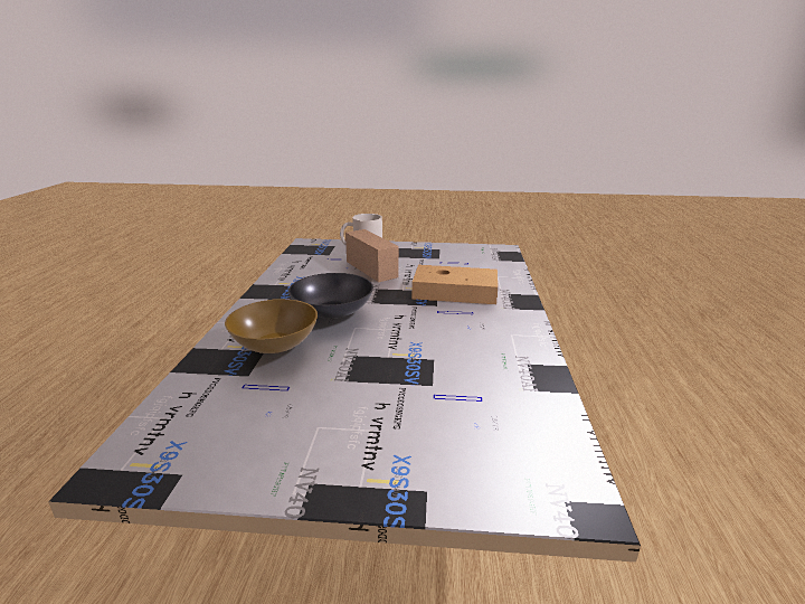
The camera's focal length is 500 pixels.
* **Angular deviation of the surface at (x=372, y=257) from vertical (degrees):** 0°
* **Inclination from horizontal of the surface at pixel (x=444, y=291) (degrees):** 90°
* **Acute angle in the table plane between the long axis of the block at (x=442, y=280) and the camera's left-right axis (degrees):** 9°
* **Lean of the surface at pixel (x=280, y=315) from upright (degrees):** 38°
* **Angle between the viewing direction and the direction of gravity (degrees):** 65°
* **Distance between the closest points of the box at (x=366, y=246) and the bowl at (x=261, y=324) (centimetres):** 27 cm
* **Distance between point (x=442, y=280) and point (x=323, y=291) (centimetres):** 27 cm
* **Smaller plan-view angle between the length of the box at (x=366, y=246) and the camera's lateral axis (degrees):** 57°
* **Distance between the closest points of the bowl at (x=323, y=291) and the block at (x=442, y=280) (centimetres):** 9 cm
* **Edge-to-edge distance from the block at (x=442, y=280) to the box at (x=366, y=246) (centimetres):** 5 cm
